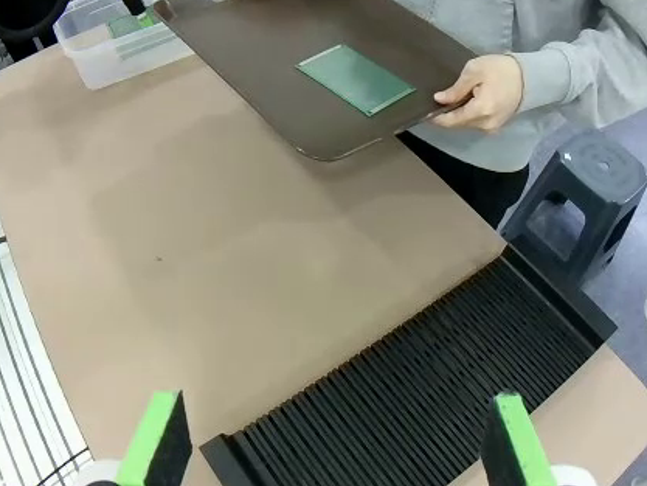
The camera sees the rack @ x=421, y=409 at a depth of 23in.
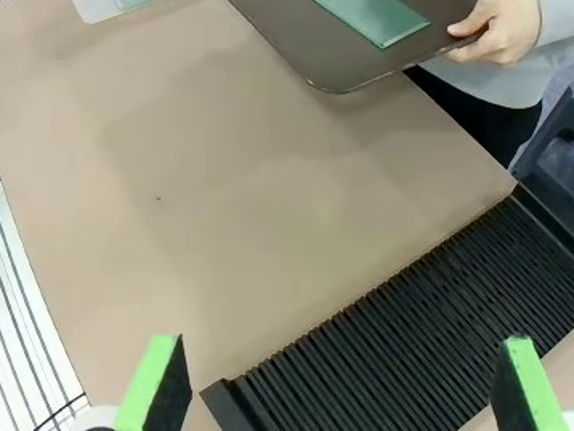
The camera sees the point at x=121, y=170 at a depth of 30in.
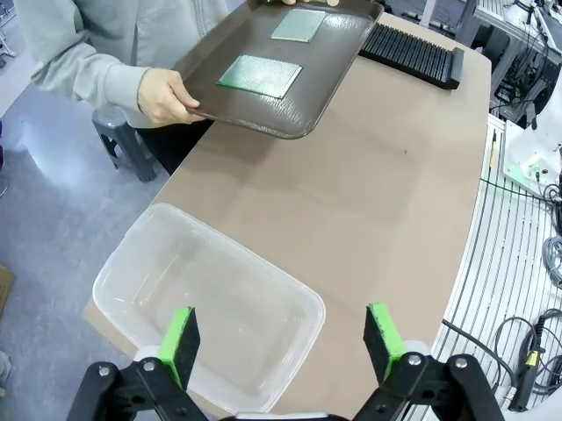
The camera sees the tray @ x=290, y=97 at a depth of 17in.
